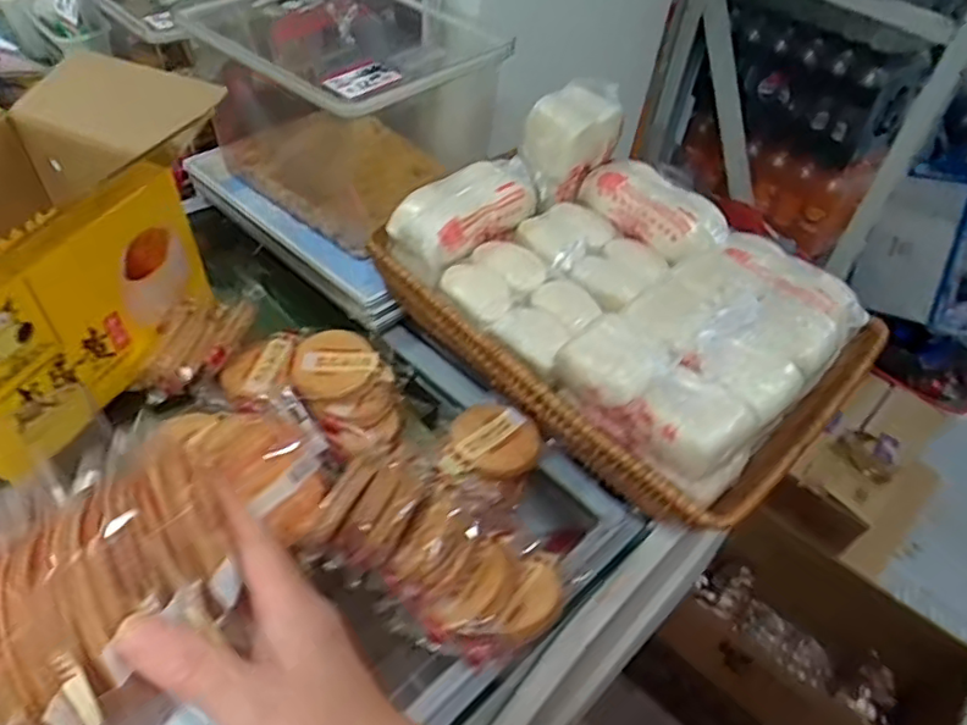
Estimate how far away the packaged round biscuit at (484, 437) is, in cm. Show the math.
Edges: (444, 443), (542, 443)
True size ≈ 8.6 cm
Size in the image = 542 - 444 = 98 px
Focal length ≈ 700 px
Depth = focal length · true size / size in the image = 700 · 8.6 / 98 = 61.4 cm
